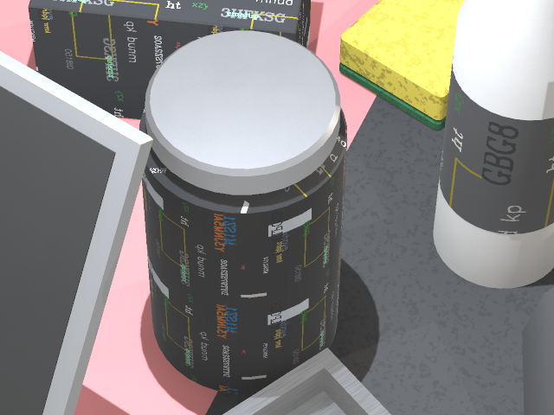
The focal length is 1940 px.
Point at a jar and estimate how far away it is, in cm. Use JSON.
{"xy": [243, 207], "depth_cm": 73.4}
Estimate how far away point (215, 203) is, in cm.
73.5
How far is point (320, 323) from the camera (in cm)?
81.8
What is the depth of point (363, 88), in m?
0.951
